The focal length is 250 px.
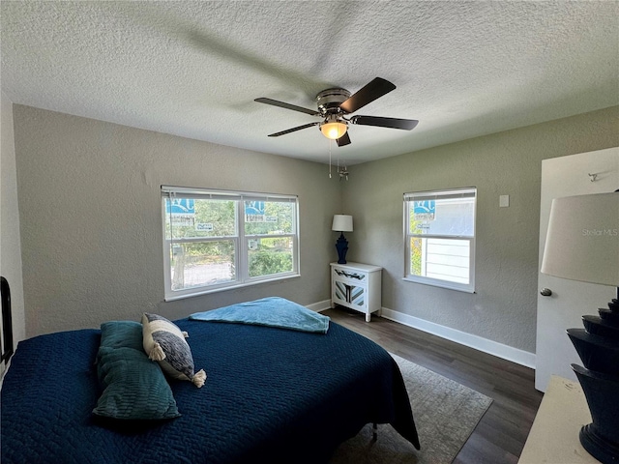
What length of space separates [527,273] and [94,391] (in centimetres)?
347

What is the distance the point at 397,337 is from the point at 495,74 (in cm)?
284

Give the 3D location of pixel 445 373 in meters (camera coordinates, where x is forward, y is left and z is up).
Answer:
(2.45, -1.32, -1.37)

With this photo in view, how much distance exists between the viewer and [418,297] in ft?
11.4

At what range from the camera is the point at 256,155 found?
11.2ft

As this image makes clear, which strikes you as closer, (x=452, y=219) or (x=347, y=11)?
(x=347, y=11)

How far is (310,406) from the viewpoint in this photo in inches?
49.4

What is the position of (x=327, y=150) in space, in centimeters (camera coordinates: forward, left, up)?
(337, -24, 109)

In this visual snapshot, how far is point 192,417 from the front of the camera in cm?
112

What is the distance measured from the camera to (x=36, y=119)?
6.84ft

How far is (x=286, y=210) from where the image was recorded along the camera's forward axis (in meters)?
3.85

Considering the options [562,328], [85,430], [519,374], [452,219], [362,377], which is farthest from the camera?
[452,219]

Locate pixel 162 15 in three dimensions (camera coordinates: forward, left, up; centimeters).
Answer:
(117, 68, 100)

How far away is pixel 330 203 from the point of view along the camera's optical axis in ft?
14.0

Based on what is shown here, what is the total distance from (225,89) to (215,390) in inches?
75.0

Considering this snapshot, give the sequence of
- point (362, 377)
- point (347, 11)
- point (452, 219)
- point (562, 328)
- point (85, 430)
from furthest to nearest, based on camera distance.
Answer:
1. point (452, 219)
2. point (562, 328)
3. point (362, 377)
4. point (347, 11)
5. point (85, 430)

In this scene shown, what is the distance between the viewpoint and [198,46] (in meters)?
1.38

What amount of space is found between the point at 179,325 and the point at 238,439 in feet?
4.47

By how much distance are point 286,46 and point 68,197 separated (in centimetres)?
229

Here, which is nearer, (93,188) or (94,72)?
(94,72)

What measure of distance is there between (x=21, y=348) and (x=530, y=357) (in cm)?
402

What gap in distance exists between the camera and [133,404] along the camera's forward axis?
104 cm

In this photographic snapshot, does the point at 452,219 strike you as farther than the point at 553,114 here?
Yes
